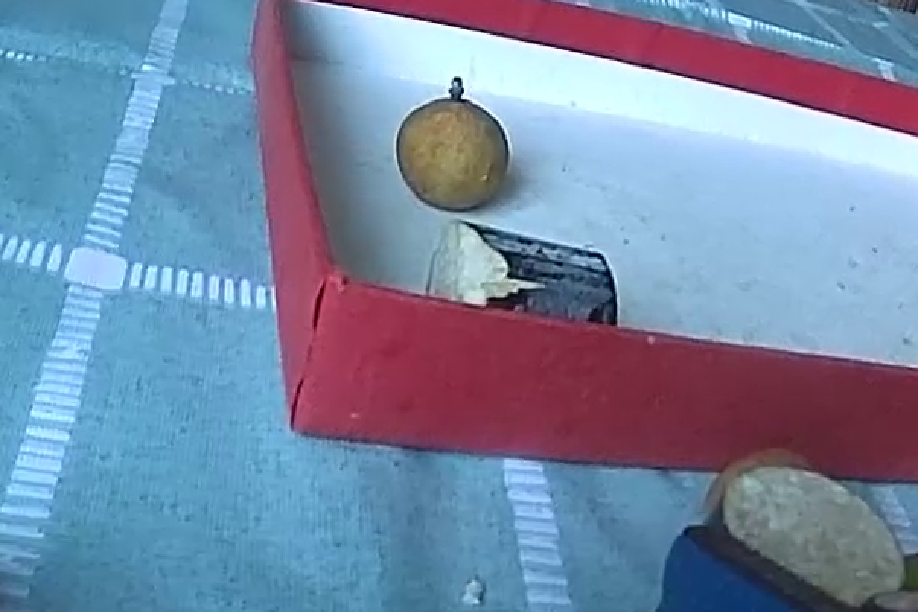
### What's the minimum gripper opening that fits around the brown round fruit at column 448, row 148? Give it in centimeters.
2.7 cm

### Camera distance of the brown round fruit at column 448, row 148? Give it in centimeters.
27.9 cm

